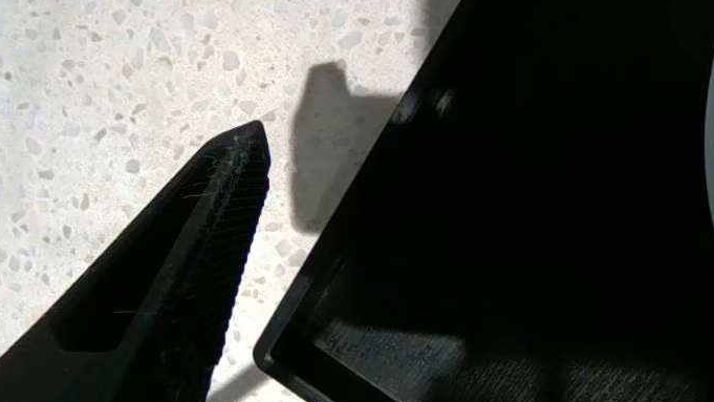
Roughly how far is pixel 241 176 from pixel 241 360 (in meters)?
0.104

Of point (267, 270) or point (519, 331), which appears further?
point (267, 270)

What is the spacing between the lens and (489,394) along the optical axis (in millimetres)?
170

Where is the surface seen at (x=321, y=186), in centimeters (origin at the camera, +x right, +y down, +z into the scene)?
(-0.8, -0.4, 18.0)

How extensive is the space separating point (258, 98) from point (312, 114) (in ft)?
0.051

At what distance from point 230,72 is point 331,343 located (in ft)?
0.247

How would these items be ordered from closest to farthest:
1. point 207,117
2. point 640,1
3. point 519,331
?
point 640,1
point 519,331
point 207,117

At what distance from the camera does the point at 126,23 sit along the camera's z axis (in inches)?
7.45

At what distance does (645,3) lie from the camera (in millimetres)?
136

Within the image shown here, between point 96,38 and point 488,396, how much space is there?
140 millimetres

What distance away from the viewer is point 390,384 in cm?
17.9

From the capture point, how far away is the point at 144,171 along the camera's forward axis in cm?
19.7

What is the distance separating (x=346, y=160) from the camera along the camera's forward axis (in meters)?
0.176

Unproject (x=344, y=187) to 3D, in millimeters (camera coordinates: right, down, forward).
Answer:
(-2, -4, 178)

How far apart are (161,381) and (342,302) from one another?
0.322 ft

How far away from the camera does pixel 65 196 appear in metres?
0.207

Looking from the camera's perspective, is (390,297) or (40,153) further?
(40,153)

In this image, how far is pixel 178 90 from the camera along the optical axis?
18.9cm

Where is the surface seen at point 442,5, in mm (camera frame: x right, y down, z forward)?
(21, -47, 160)

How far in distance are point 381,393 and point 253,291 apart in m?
0.045

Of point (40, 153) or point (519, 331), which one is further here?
point (40, 153)

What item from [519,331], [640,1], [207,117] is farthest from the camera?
[207,117]

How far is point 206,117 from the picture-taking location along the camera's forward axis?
7.39 inches
